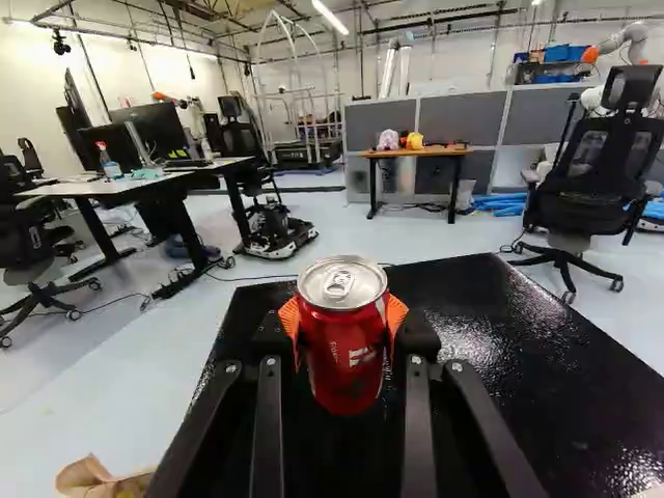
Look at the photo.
the wooden table at (415, 153) depth from viewpoint: 2.28 m
camera range to the spot at pixel (117, 88): 5.40 m
depth of the red drink can at (347, 363): 0.15 m
shallower of the spot at pixel (171, 430) and the office chair at (591, 175): the spot at pixel (171, 430)
nearer the camera, the spot at pixel (390, 463) or the spot at pixel (132, 174): the spot at pixel (390, 463)
closest to lens, the spot at pixel (311, 203) or the spot at pixel (393, 137): the spot at pixel (393, 137)
distance between the wooden table at (415, 153) and the red drink can at (347, 363): 2.46 m
